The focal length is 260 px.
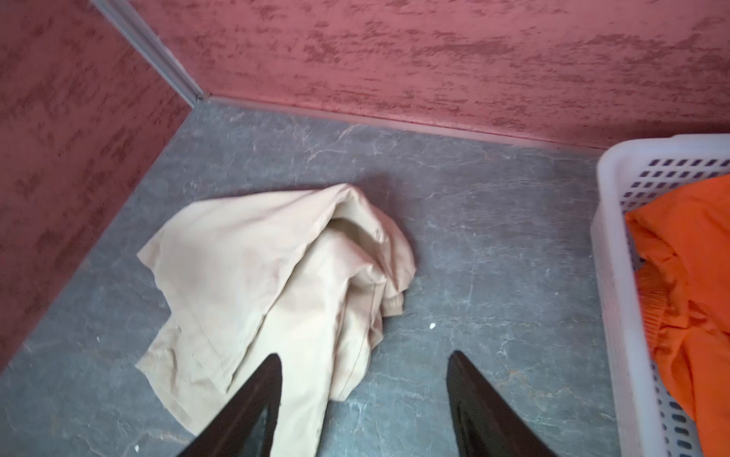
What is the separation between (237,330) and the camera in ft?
1.224

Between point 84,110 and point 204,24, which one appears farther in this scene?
point 84,110

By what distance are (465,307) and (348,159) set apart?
287 mm

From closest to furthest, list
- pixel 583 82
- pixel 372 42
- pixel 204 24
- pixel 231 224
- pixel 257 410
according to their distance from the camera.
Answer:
pixel 257 410, pixel 583 82, pixel 372 42, pixel 231 224, pixel 204 24

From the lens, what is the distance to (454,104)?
0.409 meters

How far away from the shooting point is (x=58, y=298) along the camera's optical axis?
47.9 centimetres

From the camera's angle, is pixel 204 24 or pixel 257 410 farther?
pixel 204 24

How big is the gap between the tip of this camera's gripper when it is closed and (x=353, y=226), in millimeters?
238

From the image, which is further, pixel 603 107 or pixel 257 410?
pixel 603 107

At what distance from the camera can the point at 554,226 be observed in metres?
0.334

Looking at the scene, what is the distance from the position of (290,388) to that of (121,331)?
1.095 feet

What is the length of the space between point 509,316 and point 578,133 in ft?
0.894

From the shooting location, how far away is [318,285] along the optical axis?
1.033 ft

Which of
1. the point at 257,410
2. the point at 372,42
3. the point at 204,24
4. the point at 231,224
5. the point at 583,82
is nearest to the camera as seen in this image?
the point at 257,410

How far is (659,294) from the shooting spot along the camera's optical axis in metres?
0.236

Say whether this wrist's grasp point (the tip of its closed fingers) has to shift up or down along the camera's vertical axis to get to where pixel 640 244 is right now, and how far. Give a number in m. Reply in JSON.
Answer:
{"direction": "up", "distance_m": 0.029}

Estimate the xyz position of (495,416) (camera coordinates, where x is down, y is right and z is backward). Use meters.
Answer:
(0.047, 0.035, -0.066)

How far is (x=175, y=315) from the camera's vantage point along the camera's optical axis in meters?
0.407

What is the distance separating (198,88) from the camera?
2.157ft

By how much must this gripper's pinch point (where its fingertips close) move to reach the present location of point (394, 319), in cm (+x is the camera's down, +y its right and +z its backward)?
(6.8, 4.5, -23.9)

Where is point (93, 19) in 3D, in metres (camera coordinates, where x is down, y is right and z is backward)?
(-0.360, -0.508, -0.485)

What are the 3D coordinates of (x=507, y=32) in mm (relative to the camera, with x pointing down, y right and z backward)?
(-205, 169, -295)

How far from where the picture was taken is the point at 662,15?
23.7 centimetres

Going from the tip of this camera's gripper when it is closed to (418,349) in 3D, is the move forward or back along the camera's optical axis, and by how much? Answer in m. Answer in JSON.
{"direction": "forward", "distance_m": 0.219}

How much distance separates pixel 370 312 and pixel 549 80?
13.84 inches

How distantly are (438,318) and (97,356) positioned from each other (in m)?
0.537

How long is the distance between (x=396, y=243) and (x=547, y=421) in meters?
0.230
